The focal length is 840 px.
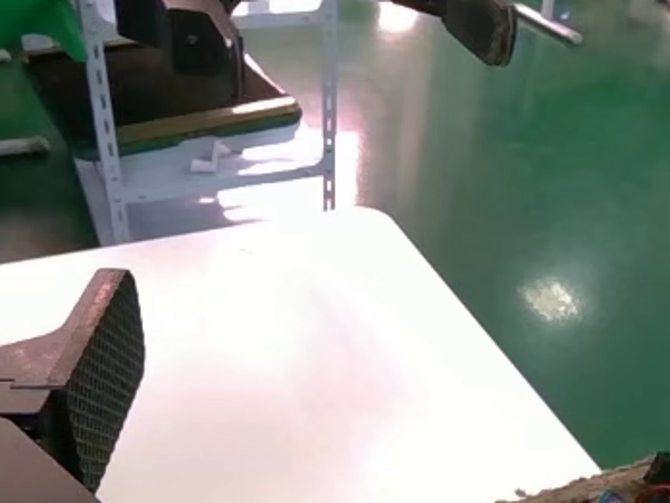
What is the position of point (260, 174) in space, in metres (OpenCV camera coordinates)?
(-0.166, -0.175, 1.909)

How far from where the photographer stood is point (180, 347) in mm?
924

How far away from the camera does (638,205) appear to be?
2.330m

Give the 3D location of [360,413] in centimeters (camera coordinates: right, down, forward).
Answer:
(2.7, 16.1, 84.0)

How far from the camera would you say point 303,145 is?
79.69 inches

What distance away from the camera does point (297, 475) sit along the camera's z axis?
2.545ft

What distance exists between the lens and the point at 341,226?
1.116 meters

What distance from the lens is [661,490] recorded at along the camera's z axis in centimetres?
41.9

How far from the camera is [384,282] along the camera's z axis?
3.316 feet

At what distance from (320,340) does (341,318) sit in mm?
42

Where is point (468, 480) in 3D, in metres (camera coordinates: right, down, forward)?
(0.123, 0.210, 0.767)

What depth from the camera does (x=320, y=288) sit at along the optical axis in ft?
3.299

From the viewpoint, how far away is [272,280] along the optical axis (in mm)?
1023

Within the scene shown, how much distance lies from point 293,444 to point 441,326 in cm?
23.2
